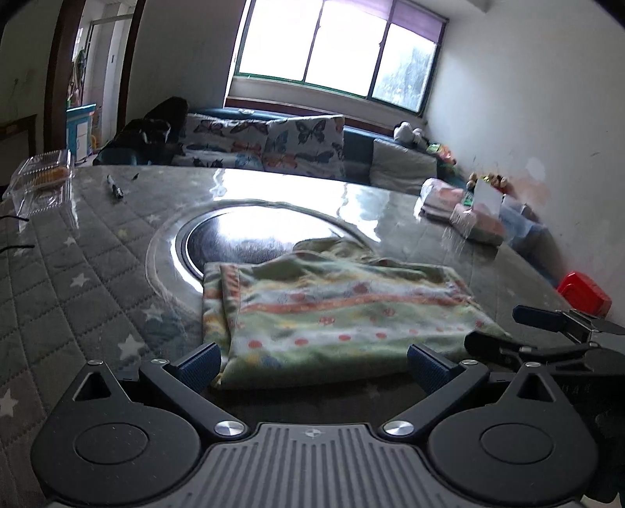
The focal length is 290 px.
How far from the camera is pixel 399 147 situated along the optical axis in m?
2.083

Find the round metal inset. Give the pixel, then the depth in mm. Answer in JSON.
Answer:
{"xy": [241, 235], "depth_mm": 381}

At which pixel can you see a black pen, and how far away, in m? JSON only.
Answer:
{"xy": [115, 189], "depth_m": 0.404}

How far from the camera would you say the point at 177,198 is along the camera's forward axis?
438mm

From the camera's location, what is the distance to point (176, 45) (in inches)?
55.39

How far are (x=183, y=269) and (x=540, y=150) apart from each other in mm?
2316

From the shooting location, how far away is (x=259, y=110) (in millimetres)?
2070

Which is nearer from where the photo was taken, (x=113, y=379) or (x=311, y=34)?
(x=113, y=379)

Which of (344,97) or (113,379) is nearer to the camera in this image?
(113,379)

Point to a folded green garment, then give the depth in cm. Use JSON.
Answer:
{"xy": [336, 313], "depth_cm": 25.8}

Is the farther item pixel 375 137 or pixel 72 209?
pixel 375 137

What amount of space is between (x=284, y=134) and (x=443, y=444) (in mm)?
2037

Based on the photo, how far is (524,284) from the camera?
468 millimetres

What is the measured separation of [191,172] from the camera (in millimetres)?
558

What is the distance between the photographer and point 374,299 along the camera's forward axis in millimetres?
278

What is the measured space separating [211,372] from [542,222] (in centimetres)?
218.8

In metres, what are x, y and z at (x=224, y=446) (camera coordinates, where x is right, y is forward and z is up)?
(-0.020, 0.053, -0.037)

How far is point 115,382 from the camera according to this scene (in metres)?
0.070

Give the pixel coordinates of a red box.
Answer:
(584, 299)

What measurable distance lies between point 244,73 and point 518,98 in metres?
2.466

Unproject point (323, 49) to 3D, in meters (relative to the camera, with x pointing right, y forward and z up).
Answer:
(0.083, 2.255, 2.275)

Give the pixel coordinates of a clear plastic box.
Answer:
(42, 184)
